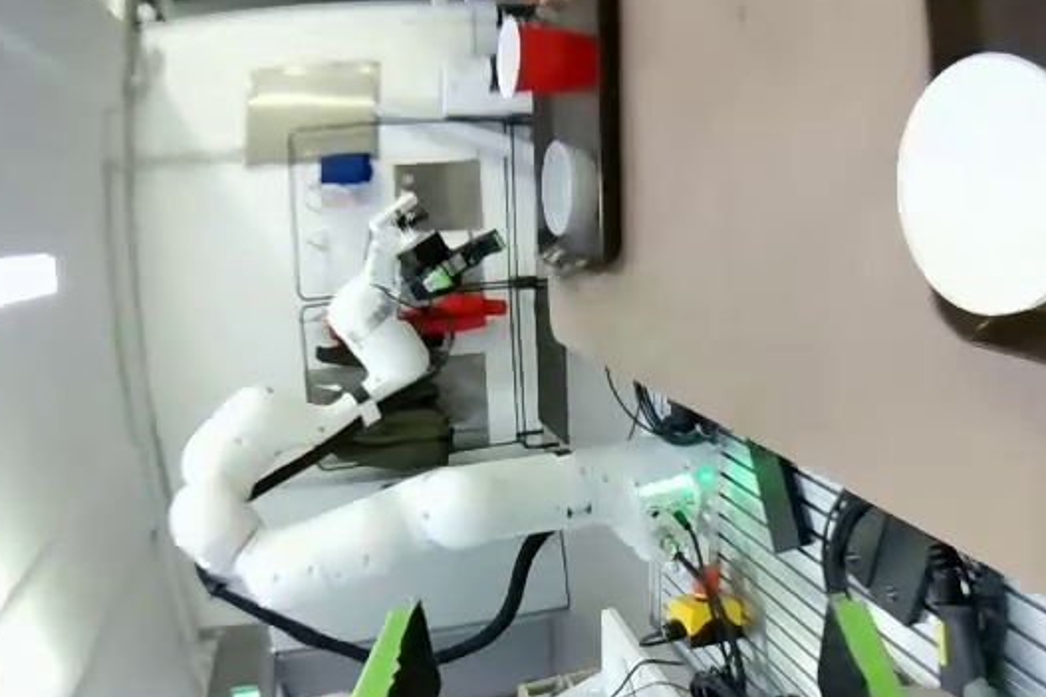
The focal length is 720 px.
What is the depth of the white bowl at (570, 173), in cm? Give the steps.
Actual size ≈ 10.4 cm
Edge pixels: (569, 145), (569, 233)
Size in pixels = 233 - 145 = 88 px
Distance from the camera = focal length × actual size / size in pixels = 720 × 10.4 / 88 = 85.1 cm
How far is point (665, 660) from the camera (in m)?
1.027
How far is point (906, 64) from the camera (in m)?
0.362
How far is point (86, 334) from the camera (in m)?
3.068
